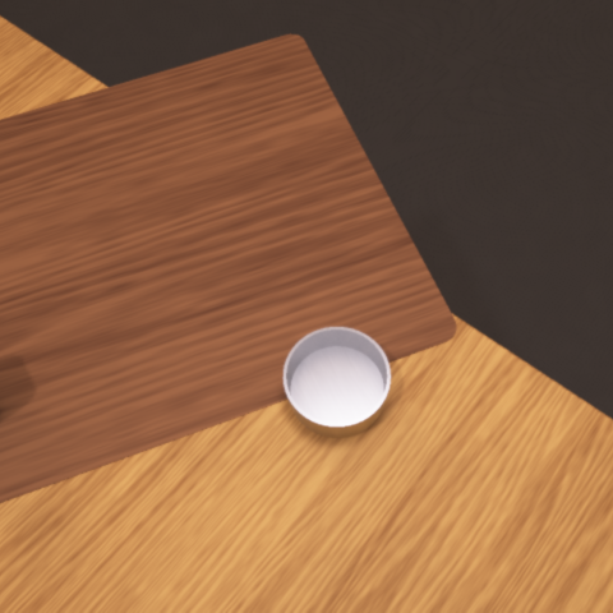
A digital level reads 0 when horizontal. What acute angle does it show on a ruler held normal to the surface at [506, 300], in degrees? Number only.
90
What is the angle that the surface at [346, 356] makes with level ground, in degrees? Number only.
0
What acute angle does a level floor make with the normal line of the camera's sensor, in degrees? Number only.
61
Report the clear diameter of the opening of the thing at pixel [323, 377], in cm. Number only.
6
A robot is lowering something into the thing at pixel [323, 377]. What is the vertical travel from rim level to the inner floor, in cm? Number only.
2
